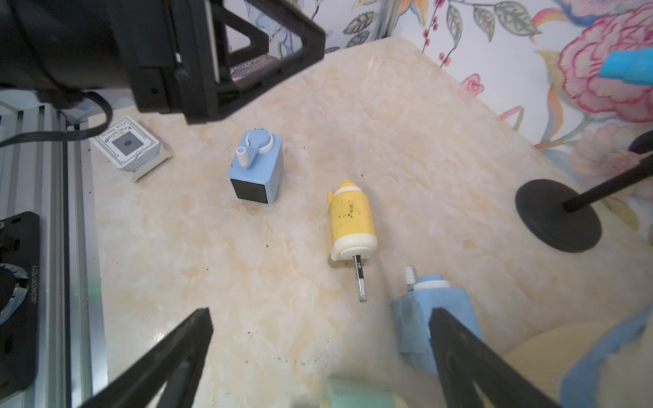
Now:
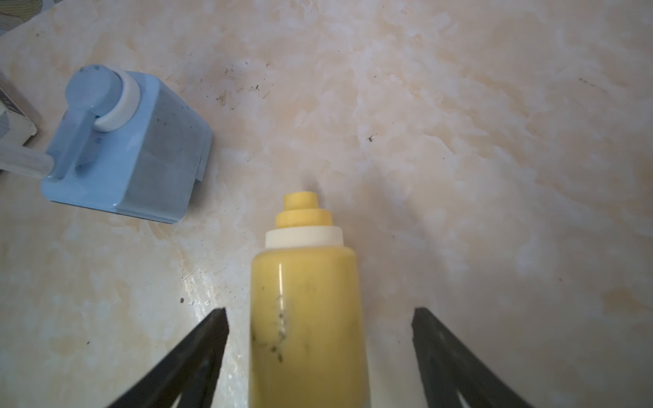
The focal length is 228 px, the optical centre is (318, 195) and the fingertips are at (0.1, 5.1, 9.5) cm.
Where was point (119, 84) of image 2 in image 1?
[269, 136]
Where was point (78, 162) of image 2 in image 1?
[251, 163]
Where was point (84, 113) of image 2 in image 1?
[258, 144]
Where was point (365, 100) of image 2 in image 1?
[358, 159]
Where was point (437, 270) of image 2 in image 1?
[396, 232]
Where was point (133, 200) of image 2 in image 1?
[270, 182]
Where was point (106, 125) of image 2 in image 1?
[262, 151]
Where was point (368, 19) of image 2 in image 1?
[358, 125]
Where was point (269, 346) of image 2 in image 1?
[347, 214]
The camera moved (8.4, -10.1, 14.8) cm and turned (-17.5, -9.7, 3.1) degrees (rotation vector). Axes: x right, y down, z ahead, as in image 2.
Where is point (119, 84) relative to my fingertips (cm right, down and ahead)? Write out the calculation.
Same point in image 1: (269, 136)
Lens distortion: small
With the camera's turn undone = (269, 136) rotated by (17.5, 9.7, -3.1) degrees = (299, 57)
Parallax in x = 299 − 119 = 180 px
Pixels from centre = 299 − 318 = -19 px
Depth = (focal length × move right − pixels from centre × move ahead) ÷ parallax = (228 × 8.4 − (-19) × 14.8) ÷ 180 = (1915.2 − (-281.2)) ÷ 180 = 2196.4 ÷ 180 = 12.2 cm
Right of the camera ≈ -10.7 cm
Down from the camera ≈ -5.5 cm
Offset = (right, down, depth) − fingertips = (-10.7, -5.5, 12.2) − (0.1, 5.1, 9.5) = (-10.8, -10.6, 2.7) cm
Is that point where the fingertips would close? no
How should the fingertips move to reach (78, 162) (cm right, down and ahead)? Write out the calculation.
Same point in image 1: (251, 163)
Lens distortion: small
With the camera's turn undone = (251, 163) rotated by (17.5, 9.7, -3.1) degrees = (284, 92)
Parallax in x = 284 − 78 = 206 px
Pixels from centre = 284 − 318 = -34 px
Depth = (focal length × move right − pixels from centre × move ahead) ÷ parallax = (228 × 8.4 − (-34) × 14.8) ÷ 206 = (1915.2 − (-503.2)) ÷ 206 = 2418.4 ÷ 206 = 11.7 cm
Right of the camera = (x − centre x) × depth ÷ focal length = (78 − 318) × 11.7 ÷ 228 = -12.3 cm
Down from the camera = (y − centre y) × depth ÷ focal length = (162 − 195) × 11.7 ÷ 228 = -1.7 cm
Offset = (right, down, depth) − fingertips = (-12.3, -1.7, 11.7) − (0.1, 5.1, 9.5) = (-12.4, -6.8, 2.2) cm
Is that point where the fingertips would close? no
